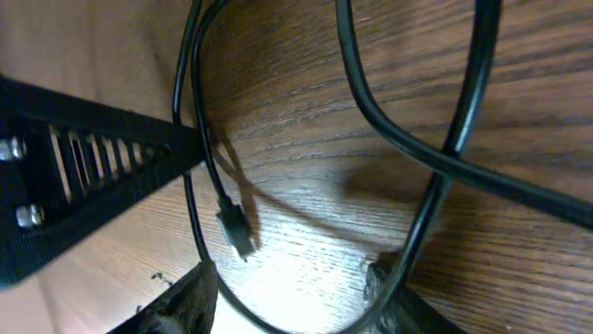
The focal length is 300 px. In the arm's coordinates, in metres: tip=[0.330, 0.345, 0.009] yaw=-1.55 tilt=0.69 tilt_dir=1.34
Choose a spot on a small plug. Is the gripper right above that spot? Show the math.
Small plug: at (236, 227)
Where the gripper would land: (326, 251)
Error right in the image ≈ -0.045 m
Error up in the image ≈ -0.004 m
Image right, in the arm's axes = (cos(yaw), sin(yaw)) = (cos(-1.55), sin(-1.55)) = (0.021, -1.000)
Image up, in the arm's axes = (-sin(yaw), cos(yaw)) = (1.000, 0.021)
Move = error right · image right + error up · image up = -0.045 · (0.021, -1.000) + (-0.004) · (1.000, 0.021) = (-0.005, 0.045) m
Target = tip + move = (0.330, 0.345) + (-0.005, 0.045) = (0.325, 0.390) m
Length of the move = √((-0.005)² + 0.045²) = 0.045 m
Lined up (within 0.02 m)? 0.045 ≥ 0.02, so no
